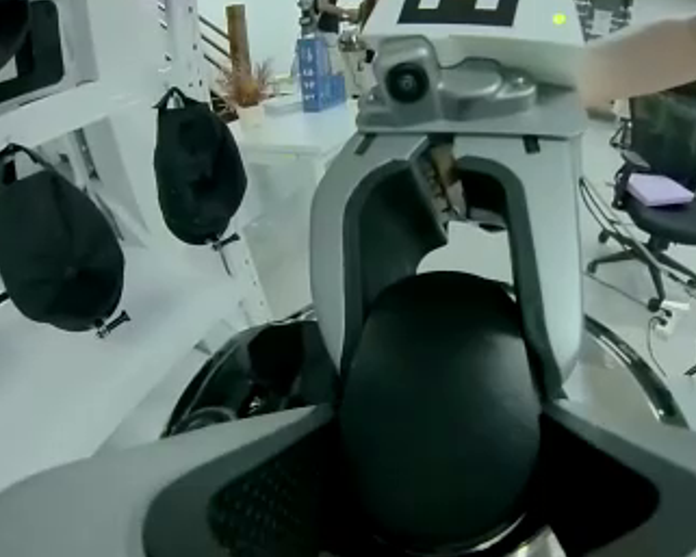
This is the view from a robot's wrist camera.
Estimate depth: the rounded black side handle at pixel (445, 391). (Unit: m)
~0.098 m

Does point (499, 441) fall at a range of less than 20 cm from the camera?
yes

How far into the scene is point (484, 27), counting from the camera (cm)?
~9.4 cm

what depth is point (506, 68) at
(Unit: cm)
~10.5 cm

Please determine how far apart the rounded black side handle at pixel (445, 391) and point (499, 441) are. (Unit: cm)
~2.3 cm

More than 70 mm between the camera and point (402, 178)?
yes

